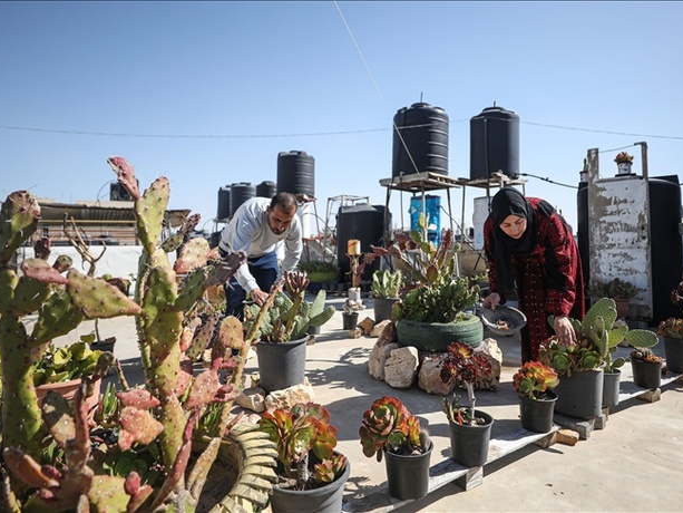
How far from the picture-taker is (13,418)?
1.10m

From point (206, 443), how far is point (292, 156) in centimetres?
1265

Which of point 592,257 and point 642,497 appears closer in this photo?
point 642,497

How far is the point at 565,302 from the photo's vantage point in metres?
2.85

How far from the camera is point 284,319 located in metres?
3.00

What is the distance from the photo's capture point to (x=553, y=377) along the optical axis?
227cm

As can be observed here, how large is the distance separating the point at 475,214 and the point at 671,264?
5.33 meters

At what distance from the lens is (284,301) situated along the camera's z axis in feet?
10.5

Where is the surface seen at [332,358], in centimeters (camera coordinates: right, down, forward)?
(-9, 103, 438)

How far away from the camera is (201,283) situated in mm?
1145

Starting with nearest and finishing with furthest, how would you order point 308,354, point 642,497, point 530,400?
point 642,497 → point 530,400 → point 308,354

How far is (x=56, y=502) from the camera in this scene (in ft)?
3.03

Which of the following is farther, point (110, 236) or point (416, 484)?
point (110, 236)

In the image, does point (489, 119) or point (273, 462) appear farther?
point (489, 119)

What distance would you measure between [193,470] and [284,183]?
12743 mm

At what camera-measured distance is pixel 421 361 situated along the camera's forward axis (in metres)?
3.43

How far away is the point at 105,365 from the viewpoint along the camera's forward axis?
116cm

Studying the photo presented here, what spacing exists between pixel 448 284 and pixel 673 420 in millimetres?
1733

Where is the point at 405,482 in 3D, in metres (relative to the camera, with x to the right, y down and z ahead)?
(0.25, 0.89, 1.70)

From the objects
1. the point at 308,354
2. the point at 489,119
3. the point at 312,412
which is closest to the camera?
the point at 312,412

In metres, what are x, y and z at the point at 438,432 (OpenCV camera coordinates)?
(0.58, 1.05, 2.56)

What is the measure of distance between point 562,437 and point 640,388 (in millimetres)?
1132

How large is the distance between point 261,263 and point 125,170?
2817mm
